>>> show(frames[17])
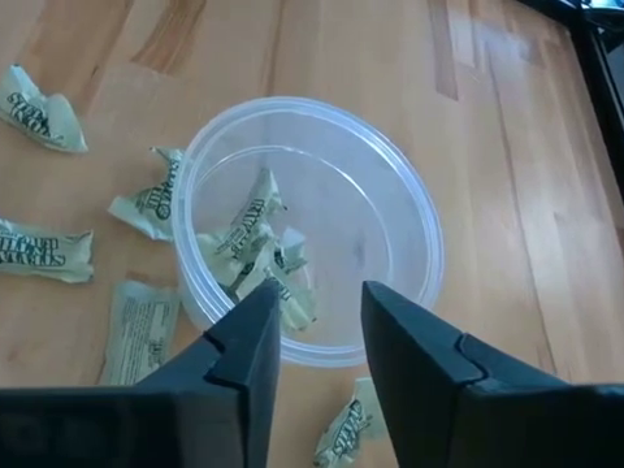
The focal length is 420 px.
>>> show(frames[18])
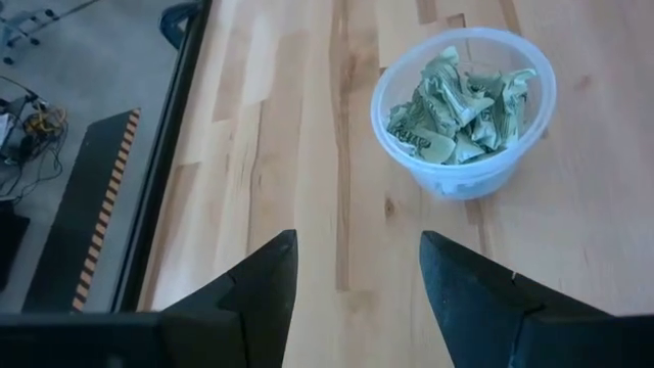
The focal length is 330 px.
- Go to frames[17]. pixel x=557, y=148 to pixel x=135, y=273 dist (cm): 38.1
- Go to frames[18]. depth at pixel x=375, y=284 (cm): 26.2
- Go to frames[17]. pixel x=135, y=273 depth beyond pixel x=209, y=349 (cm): 13.2
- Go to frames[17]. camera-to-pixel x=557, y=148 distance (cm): 39.9
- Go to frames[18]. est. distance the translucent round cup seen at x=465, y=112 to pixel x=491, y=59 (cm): 5.2
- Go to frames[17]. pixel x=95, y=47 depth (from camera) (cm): 24.2
